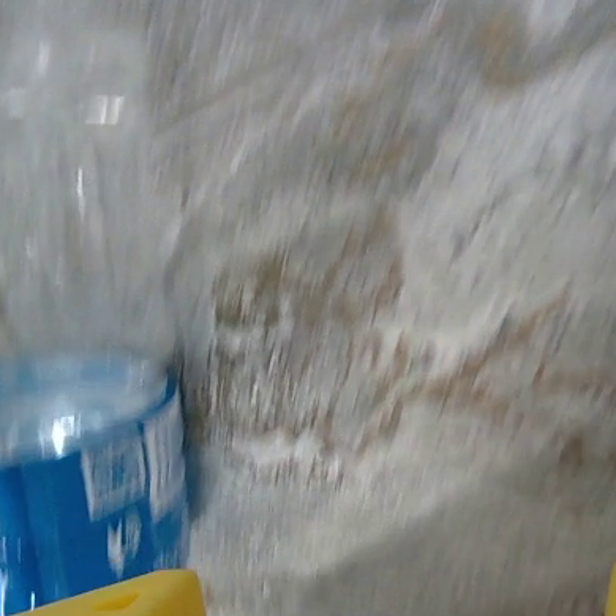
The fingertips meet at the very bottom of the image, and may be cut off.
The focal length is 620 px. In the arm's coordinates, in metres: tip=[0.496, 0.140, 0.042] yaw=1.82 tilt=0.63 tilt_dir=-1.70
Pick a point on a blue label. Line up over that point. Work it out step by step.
Blue label: at (33, 471)
Going straight down, the gripper lands at: (473, 534)
Error right in the picture ~ -0.057 m
Error up in the picture ~ 0.016 m
Picture right, in the arm's axes = (cos(yaw), sin(yaw)) = (cos(1.82), sin(1.82)) = (-0.247, 0.969)
Picture up, in the arm's axes = (-sin(yaw), cos(yaw)) = (-0.969, -0.247)
Move = error right * picture right + error up * picture up = -0.057 * (-0.247, 0.969) + 0.016 * (-0.969, -0.247) = (-0.001, -0.059) m
Goal = tip + move = (0.496, 0.140) + (-0.001, -0.059) = (0.495, 0.081) m
Length of the move = sqrt((-0.001)**2 + (-0.059)**2) = 0.059 m
Already lined up (within 0.02 m)? 0.059 >= 0.02, so no
